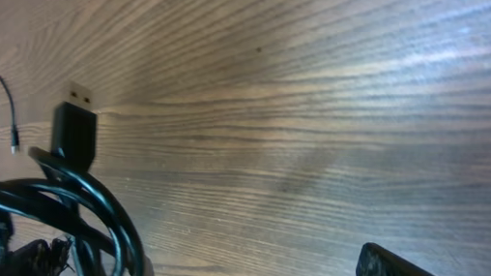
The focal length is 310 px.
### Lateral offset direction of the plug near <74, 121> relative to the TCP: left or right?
Left.

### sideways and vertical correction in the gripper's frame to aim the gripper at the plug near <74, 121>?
Left: 56 mm, up: 26 mm.

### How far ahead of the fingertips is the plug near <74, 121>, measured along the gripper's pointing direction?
About 48 mm.

